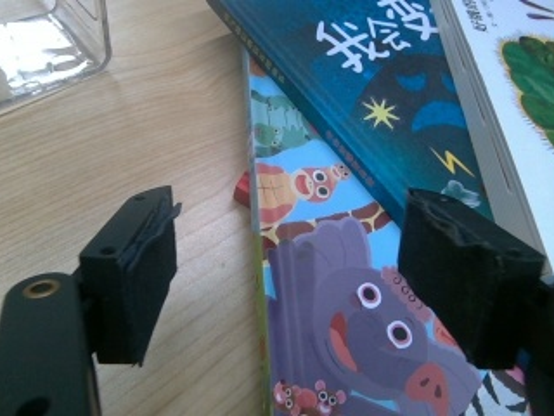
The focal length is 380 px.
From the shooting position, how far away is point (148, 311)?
0.256ft

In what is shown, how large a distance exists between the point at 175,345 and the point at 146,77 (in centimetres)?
12.6

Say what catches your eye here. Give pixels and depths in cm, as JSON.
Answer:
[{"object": "blue book", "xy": [369, 78], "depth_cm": 17.3}, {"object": "colourful animal book", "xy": [334, 331], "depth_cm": 12.3}]

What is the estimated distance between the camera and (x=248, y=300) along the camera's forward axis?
0.466 ft

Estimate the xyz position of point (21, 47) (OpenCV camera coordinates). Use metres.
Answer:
(-0.121, -0.076, 0.168)

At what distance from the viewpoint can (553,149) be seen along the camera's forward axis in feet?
0.514

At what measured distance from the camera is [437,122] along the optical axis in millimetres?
170

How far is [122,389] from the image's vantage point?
0.118 meters

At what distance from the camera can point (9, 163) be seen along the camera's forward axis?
0.466 feet

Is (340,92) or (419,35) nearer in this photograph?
(340,92)

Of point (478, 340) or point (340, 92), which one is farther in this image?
point (340, 92)

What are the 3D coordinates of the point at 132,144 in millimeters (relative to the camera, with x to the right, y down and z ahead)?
(-63, -28, 160)

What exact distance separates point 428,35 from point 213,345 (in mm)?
185

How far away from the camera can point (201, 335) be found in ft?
0.433

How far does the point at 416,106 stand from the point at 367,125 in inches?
1.17

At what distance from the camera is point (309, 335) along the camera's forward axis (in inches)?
4.76

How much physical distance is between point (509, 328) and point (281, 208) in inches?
3.24

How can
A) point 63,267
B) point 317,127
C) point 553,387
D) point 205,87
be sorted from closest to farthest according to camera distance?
1. point 553,387
2. point 63,267
3. point 317,127
4. point 205,87
